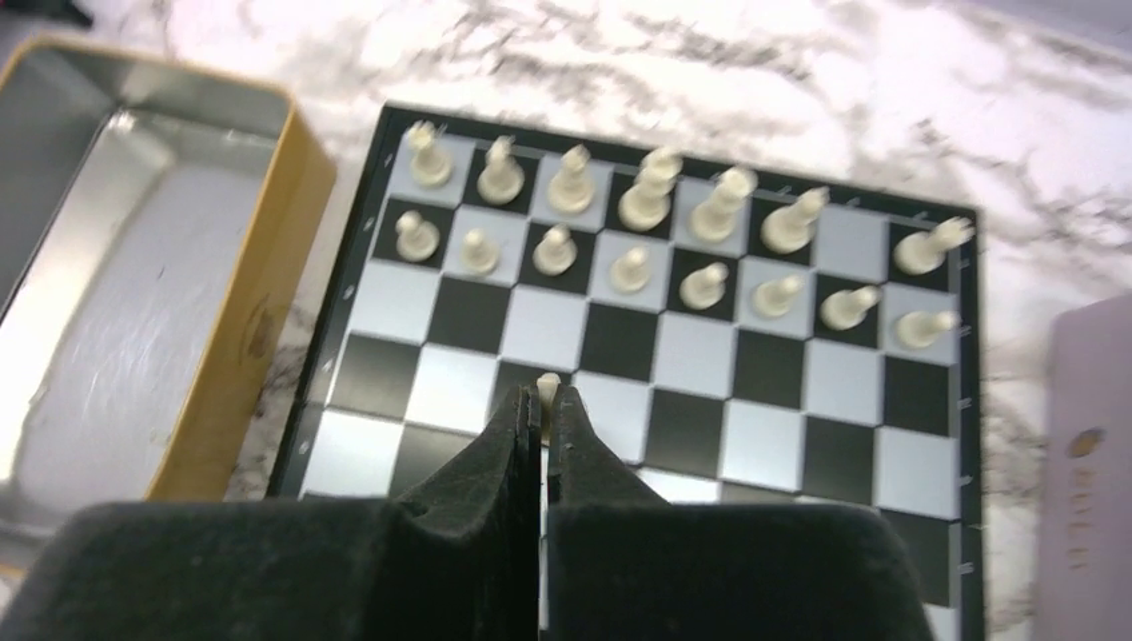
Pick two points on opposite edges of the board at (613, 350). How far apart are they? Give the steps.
Physical span ≈ 27.7 cm
Edge pixels: (330, 289), (978, 429)
Span in pixels = √((978 − 330)² + (429 − 289)²) = 663 px
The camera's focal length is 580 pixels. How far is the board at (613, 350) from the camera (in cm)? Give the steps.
Distance = focal length × physical span / span in pixels = 580 × 27.7 / 663 = 24.2 cm
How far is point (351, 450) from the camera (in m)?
0.227
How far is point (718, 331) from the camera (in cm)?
24.4
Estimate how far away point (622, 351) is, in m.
0.240
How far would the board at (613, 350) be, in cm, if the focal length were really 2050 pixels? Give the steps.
Distance = focal length × physical span / span in pixels = 2050 × 27.7 / 663 = 85.6 cm
